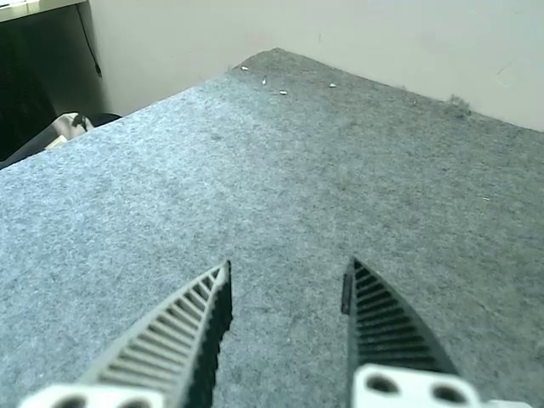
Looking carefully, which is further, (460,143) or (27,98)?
(27,98)

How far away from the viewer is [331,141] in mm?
408

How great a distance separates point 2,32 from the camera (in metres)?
0.933

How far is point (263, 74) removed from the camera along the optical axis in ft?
1.752

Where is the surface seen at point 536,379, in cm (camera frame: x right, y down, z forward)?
(15.4, 10.1, 22.0)

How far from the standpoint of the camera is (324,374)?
22.6cm

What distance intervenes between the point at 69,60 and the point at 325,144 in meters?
1.020

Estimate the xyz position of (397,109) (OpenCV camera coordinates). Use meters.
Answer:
(0.150, -0.114, 0.454)

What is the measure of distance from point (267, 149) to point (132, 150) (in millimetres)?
142

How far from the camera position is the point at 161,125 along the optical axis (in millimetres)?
441

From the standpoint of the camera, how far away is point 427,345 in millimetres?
86

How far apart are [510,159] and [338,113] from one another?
18.2 cm

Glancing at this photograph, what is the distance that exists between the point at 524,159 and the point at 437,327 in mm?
227

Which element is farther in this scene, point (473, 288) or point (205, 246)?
point (205, 246)

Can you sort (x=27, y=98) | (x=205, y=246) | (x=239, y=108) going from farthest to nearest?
(x=27, y=98) → (x=239, y=108) → (x=205, y=246)

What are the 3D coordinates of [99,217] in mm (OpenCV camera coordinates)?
(-148, 10, 330)

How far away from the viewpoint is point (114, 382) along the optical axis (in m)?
0.078

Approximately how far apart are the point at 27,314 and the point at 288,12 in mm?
507

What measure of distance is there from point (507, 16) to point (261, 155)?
284 millimetres

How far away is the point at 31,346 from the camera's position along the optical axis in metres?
0.243

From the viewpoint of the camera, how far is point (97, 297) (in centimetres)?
27.0

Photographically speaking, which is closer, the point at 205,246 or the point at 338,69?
the point at 205,246

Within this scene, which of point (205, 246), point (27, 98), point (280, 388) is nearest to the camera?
point (280, 388)
